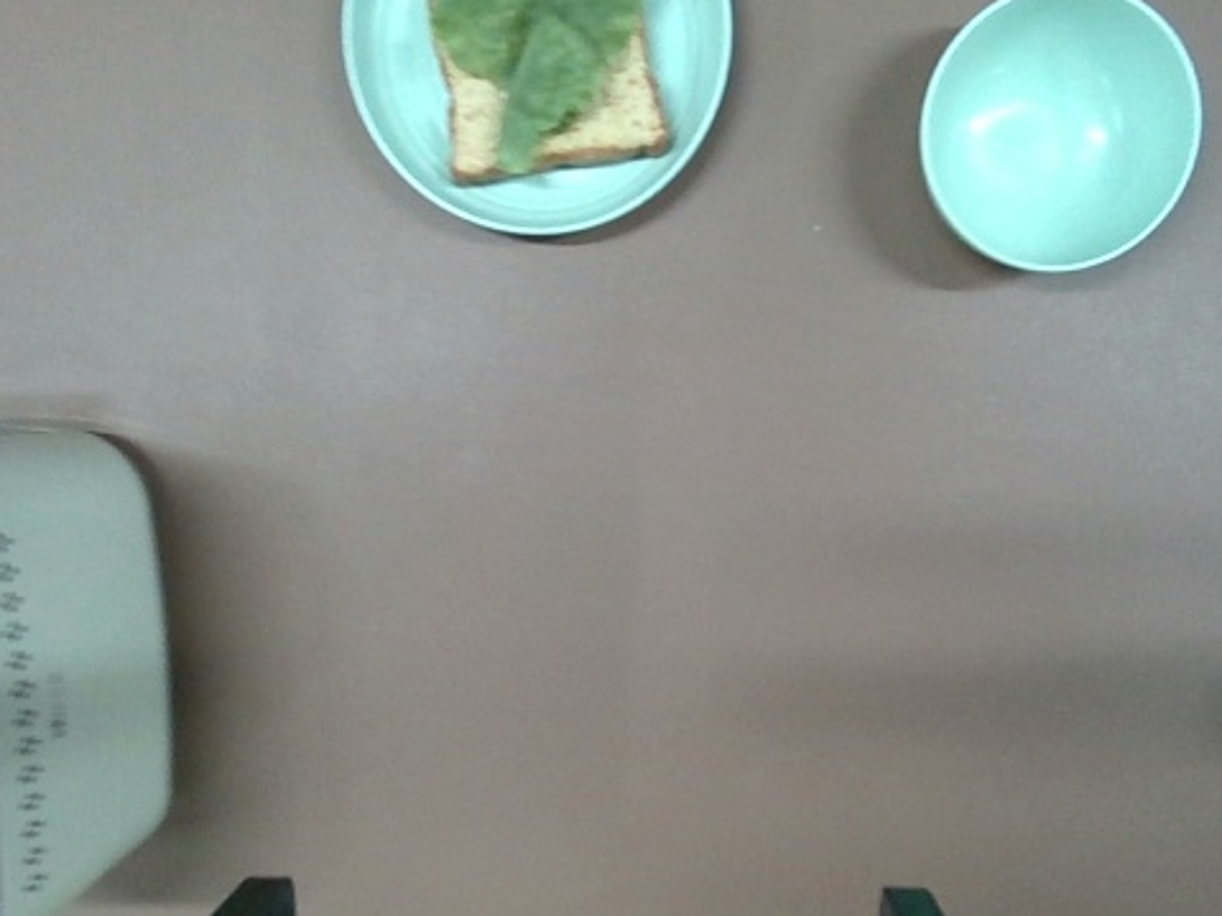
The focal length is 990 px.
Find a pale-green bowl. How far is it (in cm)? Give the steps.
Location: (1060, 110)
Edges: (922, 125), (1200, 125)
Apparent size = 1200 − 922 = 278 px
True size ≈ 13.6 cm
Distance = focal length × true size / apparent size = 990 × 13.6 / 278 = 48.4 cm
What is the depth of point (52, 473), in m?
0.483
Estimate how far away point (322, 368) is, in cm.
55.7
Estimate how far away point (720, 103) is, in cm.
53.0
